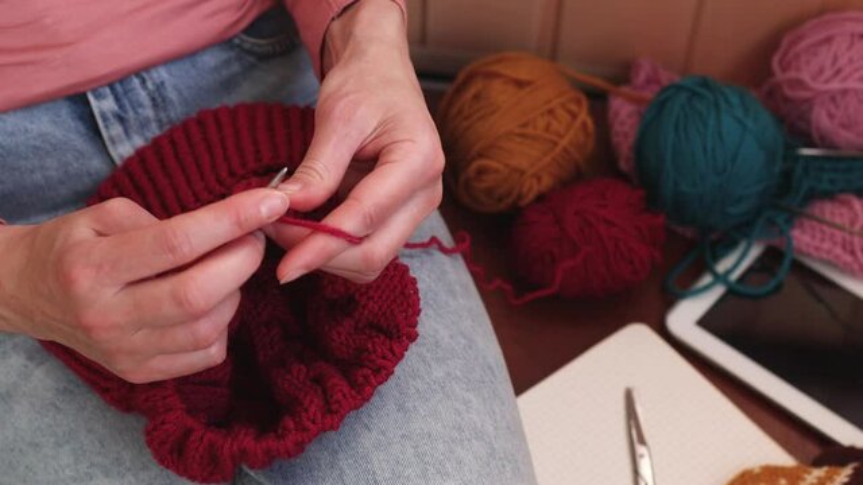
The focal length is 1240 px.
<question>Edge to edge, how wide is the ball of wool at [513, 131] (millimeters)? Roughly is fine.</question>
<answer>I'd say 100 millimeters.</answer>
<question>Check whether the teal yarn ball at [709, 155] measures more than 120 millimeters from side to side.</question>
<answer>no</answer>
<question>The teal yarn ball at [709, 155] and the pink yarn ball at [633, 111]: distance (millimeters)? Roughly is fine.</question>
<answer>Straight line: 89 millimeters.</answer>
